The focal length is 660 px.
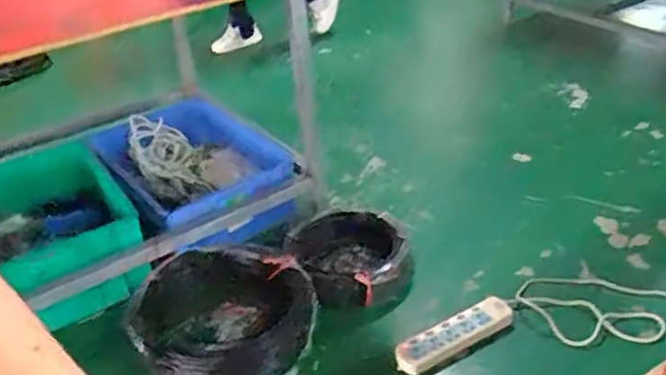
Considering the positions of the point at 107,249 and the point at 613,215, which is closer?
the point at 613,215

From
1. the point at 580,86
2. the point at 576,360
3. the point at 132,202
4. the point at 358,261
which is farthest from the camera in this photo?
the point at 580,86

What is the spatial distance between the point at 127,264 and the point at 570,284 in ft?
3.82

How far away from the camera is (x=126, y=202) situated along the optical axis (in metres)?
1.83

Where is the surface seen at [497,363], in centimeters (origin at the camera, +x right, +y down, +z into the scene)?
(34.7, 37.1, 138.5)

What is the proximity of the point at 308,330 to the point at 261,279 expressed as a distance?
192mm

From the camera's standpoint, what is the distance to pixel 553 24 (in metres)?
2.35

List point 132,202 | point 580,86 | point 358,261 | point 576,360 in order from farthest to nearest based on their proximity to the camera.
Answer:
point 580,86
point 132,202
point 358,261
point 576,360

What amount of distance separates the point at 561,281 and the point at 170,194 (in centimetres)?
115.0

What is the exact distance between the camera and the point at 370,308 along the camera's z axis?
160.9cm

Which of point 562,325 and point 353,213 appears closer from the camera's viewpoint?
point 562,325

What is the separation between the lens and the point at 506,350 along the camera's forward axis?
1.40m

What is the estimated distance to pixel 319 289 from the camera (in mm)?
1621

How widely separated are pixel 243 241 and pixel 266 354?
0.34 meters

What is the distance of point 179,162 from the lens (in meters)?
2.07

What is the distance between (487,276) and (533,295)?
8.24 inches

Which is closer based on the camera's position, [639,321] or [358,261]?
[639,321]

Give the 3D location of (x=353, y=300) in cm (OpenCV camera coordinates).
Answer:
(5.0, 27.4, 161.3)

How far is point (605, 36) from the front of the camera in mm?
2065

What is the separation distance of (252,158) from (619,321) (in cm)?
116.7

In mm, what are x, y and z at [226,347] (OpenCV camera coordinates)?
(-253, 380, 1587)

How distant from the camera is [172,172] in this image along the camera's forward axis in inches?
80.75

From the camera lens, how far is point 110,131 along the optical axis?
88.72 inches
